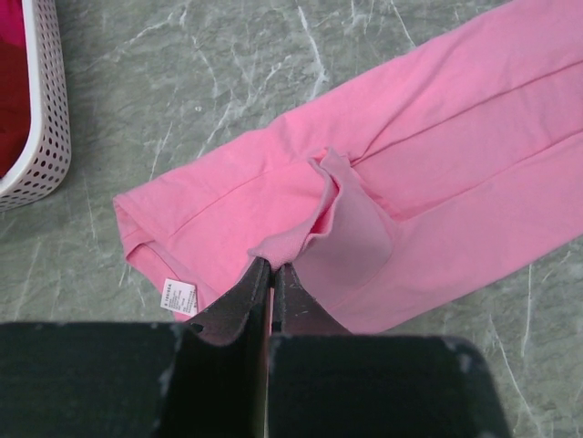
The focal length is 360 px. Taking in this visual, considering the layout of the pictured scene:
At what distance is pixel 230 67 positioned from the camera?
16.16 inches

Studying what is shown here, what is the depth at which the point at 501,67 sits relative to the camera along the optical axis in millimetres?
392

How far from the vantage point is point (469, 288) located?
0.35 metres

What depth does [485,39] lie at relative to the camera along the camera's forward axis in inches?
15.65

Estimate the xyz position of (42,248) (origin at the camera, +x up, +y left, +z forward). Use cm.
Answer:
(-2.9, 26.6, 37.8)

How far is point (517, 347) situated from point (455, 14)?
14.83 inches

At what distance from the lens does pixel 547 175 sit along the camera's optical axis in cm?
37.5

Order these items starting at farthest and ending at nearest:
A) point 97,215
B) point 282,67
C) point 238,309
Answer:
point 282,67 > point 97,215 > point 238,309

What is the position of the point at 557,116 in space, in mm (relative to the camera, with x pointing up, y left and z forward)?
(116, -296, 390)

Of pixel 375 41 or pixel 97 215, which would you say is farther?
pixel 375 41

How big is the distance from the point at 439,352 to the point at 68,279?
423 millimetres

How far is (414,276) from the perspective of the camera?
349mm

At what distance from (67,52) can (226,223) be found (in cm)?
28.6

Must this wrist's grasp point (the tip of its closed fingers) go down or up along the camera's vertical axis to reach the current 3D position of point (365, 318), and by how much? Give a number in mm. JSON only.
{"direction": "down", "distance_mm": 76}

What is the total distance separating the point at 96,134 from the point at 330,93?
10.51 inches

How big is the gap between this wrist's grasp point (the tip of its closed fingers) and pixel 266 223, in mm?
220

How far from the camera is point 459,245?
0.36 meters

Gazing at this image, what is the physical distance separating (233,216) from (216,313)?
0.29m

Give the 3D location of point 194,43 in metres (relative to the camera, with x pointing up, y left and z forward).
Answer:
(0.209, 0.113, 0.417)

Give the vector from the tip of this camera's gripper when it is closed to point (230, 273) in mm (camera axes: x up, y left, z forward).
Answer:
(-35, 54, 211)

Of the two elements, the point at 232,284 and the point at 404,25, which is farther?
the point at 404,25

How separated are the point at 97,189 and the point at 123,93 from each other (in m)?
0.12

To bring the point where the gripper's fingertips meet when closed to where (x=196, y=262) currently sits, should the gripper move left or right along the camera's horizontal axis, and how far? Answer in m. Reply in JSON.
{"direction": "left", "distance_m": 0.090}

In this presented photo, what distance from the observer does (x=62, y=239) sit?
38.0 centimetres

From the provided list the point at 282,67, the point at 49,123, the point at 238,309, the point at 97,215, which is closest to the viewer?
the point at 238,309

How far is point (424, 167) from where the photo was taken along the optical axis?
0.38 m
